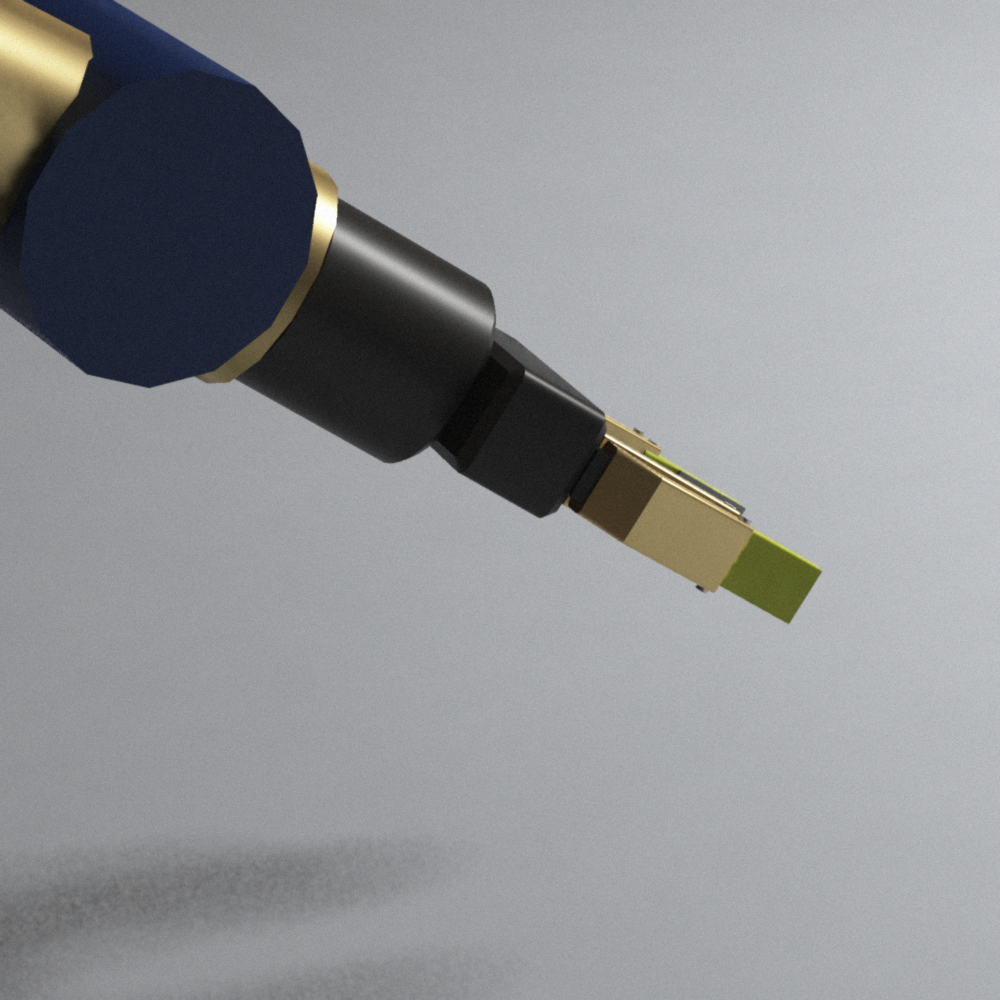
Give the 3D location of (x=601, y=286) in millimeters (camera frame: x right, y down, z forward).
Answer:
(48, -101, 2098)

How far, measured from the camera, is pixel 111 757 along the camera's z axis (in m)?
1.688

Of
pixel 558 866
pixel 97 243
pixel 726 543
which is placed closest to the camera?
pixel 97 243

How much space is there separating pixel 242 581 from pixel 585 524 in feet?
0.488

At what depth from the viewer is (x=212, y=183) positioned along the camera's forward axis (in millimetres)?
1413

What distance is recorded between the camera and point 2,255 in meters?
1.397

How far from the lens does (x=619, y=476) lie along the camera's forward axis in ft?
4.877

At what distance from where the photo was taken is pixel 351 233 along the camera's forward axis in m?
1.468

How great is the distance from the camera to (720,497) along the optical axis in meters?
1.597

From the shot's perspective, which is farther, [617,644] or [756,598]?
[617,644]

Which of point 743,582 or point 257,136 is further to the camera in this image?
point 743,582

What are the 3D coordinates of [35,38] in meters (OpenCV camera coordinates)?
(-0.145, -0.144, 1.385)

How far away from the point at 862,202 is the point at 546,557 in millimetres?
421

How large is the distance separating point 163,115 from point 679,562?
241 millimetres

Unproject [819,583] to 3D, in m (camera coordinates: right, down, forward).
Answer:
(0.130, 0.034, 1.806)

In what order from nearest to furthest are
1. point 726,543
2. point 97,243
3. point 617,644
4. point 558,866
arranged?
1. point 97,243
2. point 726,543
3. point 558,866
4. point 617,644

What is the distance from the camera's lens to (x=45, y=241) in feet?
4.557

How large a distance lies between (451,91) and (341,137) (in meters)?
0.086

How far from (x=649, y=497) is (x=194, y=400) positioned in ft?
1.776

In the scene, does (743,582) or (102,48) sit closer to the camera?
(102,48)

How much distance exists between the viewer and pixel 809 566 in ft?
5.031

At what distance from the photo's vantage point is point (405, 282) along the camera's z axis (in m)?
1.473
